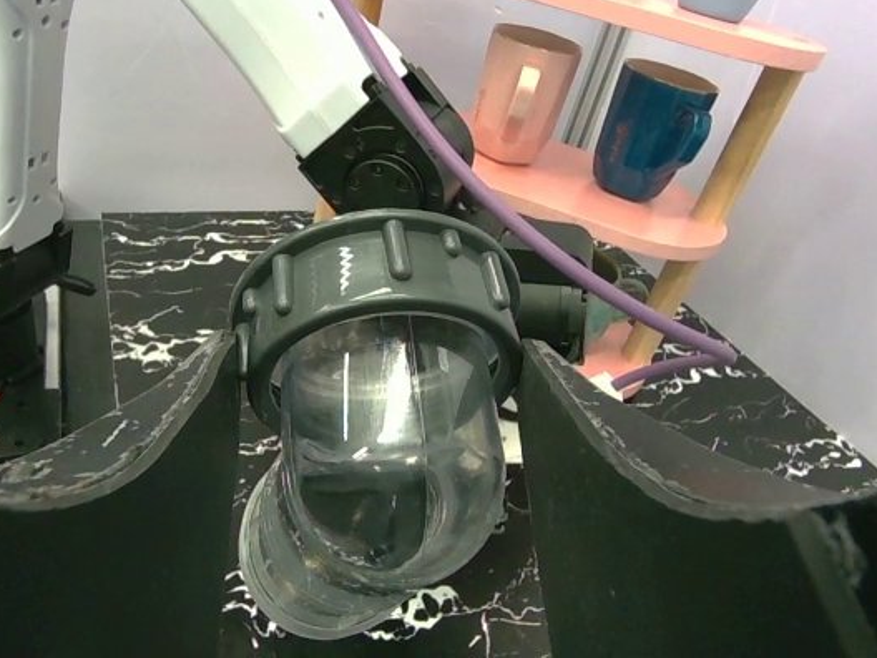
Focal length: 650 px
> Guess the length of the blue-green mug at 656,127. Give it in centimeters. Number only.
12.0
> The blue-green mug at 656,127 width (centimeters)? Number only.
8.5
